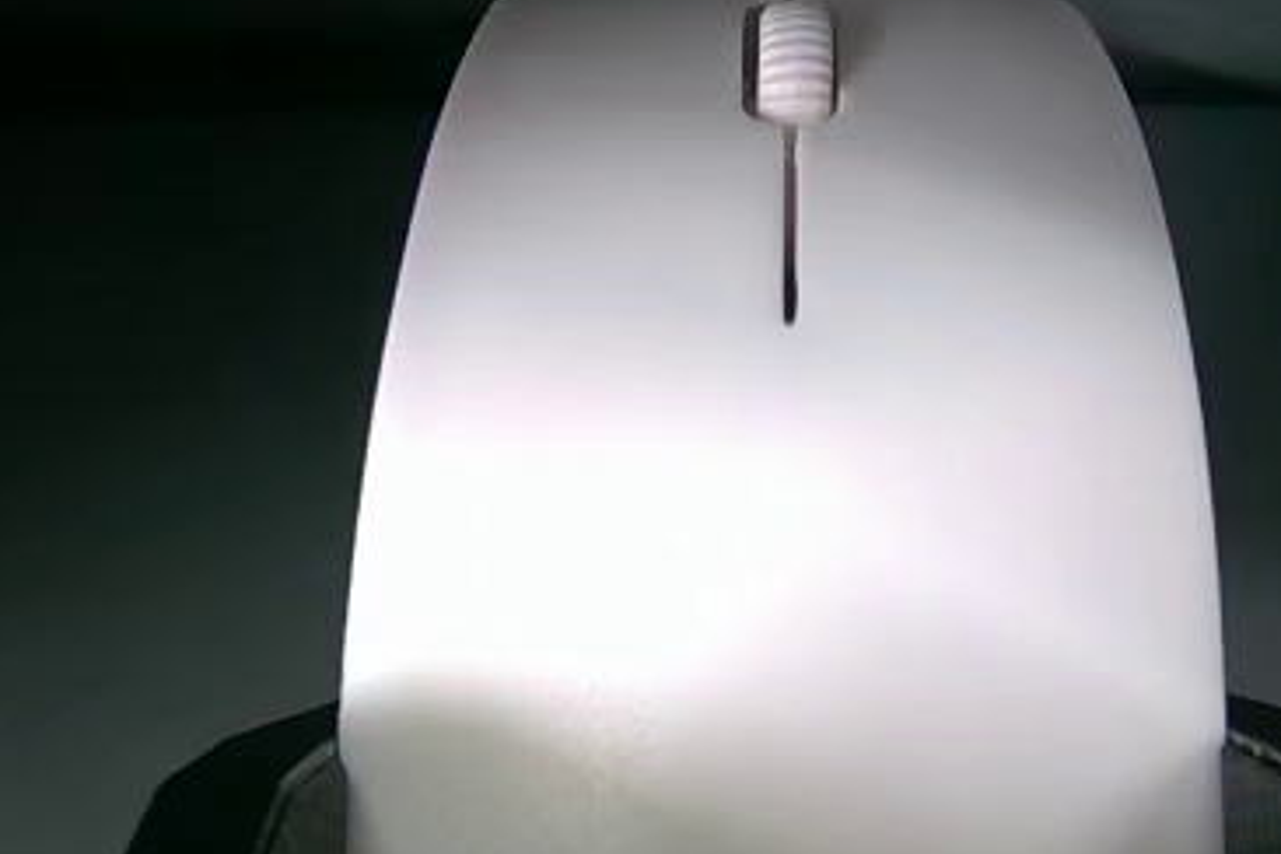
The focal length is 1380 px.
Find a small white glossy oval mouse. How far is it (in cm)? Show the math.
Location: (775, 579)
Edges: (348, 609), (1219, 609)
Apparent span = 1219 - 348 = 871 px
Physical span: about 5.1 cm
Depth = focal length * physical span / apparent span = 1380 * 5.1 / 871 = 8.1 cm
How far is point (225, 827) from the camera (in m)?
0.069
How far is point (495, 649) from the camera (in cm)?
7.7
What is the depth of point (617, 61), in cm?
9.4
